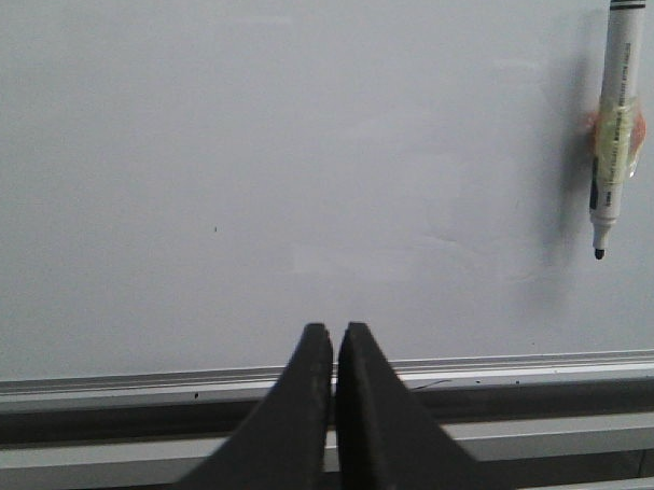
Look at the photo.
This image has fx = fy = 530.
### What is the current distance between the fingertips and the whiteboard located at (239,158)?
0.171 m

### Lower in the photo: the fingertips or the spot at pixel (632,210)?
the fingertips

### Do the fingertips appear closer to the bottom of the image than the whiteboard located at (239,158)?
yes

